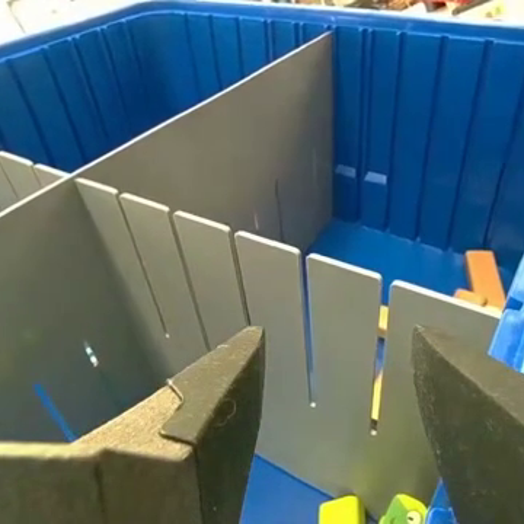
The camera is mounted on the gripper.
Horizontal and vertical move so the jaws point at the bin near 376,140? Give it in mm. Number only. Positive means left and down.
[-45, -24]
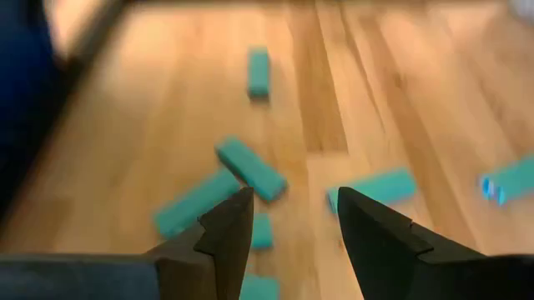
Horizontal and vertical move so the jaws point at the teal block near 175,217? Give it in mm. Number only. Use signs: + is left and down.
[87, 70]
